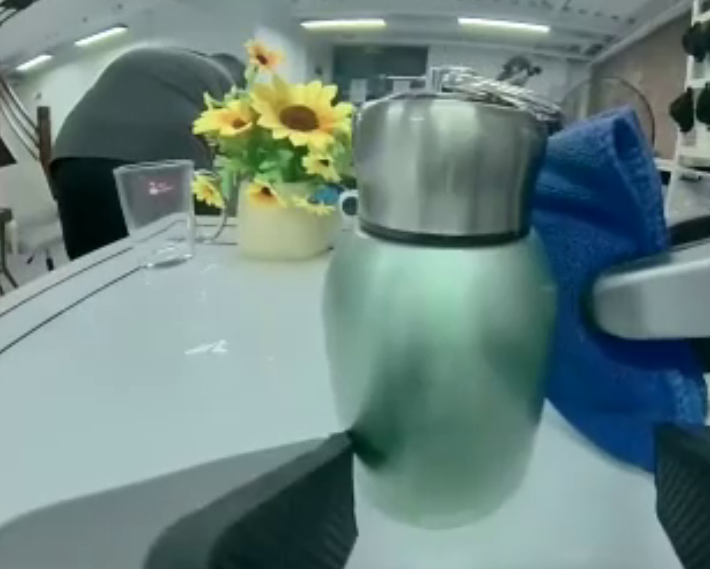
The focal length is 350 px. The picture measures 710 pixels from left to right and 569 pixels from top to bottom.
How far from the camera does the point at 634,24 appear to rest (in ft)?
8.513

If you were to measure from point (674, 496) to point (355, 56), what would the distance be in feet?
20.227

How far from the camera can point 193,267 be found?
371mm

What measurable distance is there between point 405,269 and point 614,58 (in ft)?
17.833

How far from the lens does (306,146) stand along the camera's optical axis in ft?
1.016

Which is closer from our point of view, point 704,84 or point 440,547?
point 440,547

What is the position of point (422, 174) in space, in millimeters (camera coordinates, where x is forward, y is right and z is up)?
(72, 13, 23)

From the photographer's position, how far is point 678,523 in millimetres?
50

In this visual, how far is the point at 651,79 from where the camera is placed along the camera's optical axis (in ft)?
7.855

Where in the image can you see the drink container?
[442,331]

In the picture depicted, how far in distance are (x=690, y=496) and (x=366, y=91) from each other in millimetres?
5992

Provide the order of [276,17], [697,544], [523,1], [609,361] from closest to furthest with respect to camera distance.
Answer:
[697,544], [609,361], [523,1], [276,17]

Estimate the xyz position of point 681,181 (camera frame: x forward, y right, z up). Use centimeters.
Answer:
(131.7, 178.4, 59.0)

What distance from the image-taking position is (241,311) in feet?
0.914

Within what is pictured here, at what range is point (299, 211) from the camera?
34.5 centimetres

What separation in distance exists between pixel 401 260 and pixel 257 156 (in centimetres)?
28.9

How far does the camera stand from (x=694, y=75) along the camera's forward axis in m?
1.112

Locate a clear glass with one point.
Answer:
(158, 207)

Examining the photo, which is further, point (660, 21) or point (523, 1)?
point (523, 1)
